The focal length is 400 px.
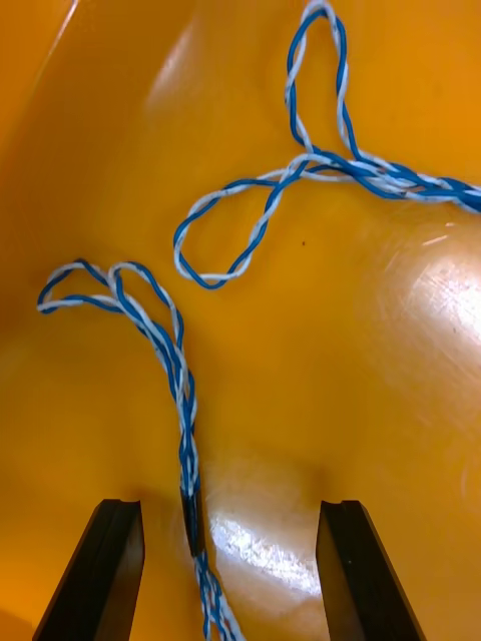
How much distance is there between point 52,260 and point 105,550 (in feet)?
0.212

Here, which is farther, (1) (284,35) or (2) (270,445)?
(2) (270,445)

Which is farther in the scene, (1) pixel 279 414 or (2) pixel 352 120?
(1) pixel 279 414

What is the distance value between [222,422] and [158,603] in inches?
2.68

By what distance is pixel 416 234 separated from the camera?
0.280 feet

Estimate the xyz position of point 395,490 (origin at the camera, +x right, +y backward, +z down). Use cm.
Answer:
(4.4, -10.6, 4.6)

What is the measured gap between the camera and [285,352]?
0.094m

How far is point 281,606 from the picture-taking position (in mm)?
120

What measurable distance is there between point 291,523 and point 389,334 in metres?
0.060

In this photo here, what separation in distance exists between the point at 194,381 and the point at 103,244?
38 millimetres

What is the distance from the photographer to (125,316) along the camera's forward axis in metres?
0.092

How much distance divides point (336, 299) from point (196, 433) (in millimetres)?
48

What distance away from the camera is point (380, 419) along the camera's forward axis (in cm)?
9.9

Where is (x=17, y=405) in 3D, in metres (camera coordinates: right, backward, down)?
(-0.055, -0.100, 0.022)

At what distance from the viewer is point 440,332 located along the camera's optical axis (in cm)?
9.2

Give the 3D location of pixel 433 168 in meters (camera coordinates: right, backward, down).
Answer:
(0.041, -0.080, -0.031)

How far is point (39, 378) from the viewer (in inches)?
3.85

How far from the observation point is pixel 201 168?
0.082 meters

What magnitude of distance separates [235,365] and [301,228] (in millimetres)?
35

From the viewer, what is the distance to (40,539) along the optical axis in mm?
114

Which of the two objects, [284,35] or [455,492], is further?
[455,492]
